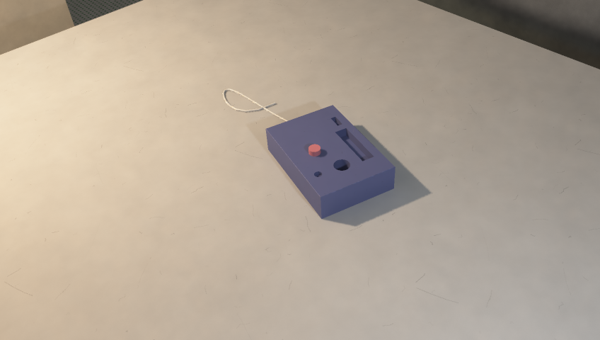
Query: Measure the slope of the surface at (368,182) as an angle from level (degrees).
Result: 89
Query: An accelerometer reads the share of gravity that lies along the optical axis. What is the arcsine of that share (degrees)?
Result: 42
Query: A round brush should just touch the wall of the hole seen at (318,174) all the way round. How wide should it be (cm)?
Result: 1
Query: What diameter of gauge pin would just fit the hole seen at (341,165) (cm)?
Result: 2
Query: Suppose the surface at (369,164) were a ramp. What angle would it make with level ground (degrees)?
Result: 0
